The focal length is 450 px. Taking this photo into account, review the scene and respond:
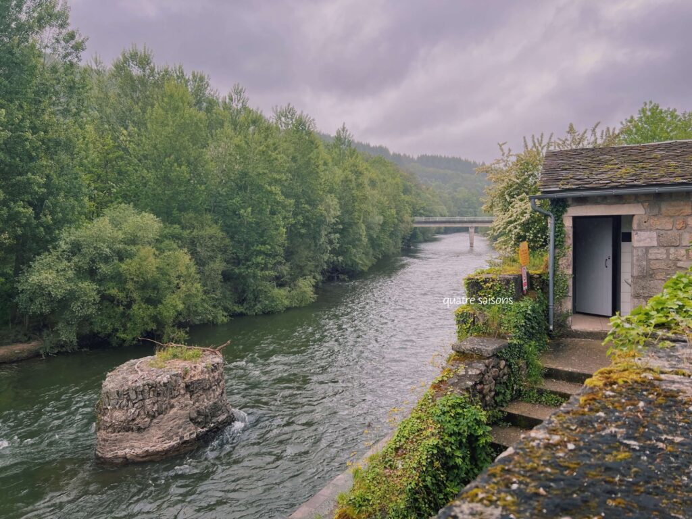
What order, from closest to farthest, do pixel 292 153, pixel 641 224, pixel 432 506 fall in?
1. pixel 432 506
2. pixel 641 224
3. pixel 292 153

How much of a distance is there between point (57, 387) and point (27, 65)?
529 inches

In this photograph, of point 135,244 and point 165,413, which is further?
point 135,244

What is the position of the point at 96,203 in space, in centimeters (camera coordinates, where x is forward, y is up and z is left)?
(2536, 317, 1404)

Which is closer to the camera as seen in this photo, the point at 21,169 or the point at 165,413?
the point at 165,413

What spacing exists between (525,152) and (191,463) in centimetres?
1594

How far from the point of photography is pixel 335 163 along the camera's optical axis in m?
48.0

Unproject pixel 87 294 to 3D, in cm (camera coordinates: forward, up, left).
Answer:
(1773, -140, 1017)

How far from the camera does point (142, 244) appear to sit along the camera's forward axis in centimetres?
2027

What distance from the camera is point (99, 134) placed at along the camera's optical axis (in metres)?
28.3

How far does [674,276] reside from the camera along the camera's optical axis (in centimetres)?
548

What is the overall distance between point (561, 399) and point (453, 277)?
97.5ft

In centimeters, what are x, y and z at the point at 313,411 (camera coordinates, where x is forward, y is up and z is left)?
(1269, -427, 92)

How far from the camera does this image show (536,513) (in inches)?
74.0

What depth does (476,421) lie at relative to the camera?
607 centimetres

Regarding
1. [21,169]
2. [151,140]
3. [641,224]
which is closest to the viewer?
[641,224]

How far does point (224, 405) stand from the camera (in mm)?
11758

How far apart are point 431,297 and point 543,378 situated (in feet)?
66.9

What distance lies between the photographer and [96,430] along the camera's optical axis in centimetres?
1041

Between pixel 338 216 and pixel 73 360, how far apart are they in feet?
84.4

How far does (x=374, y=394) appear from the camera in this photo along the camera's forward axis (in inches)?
536

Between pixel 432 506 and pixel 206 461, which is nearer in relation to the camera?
pixel 432 506

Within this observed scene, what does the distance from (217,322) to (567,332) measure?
710 inches
